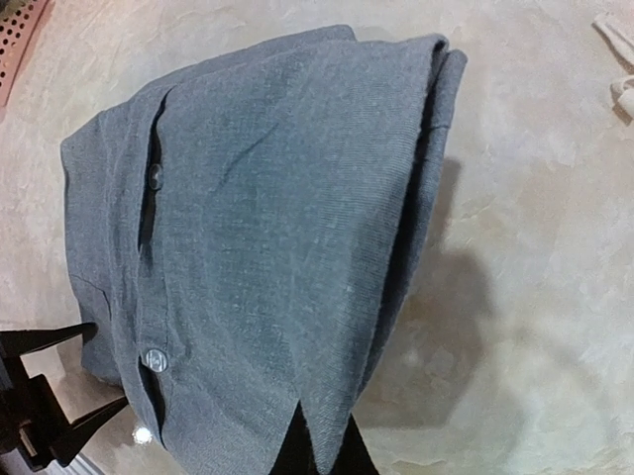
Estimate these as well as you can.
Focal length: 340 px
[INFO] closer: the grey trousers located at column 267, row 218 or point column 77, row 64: The grey trousers located at column 267, row 218
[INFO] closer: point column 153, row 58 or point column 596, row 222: Point column 596, row 222
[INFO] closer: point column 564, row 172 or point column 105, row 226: Point column 564, row 172
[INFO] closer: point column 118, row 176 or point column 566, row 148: Point column 566, row 148
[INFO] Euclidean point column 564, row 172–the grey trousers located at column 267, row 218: 5.9 inches
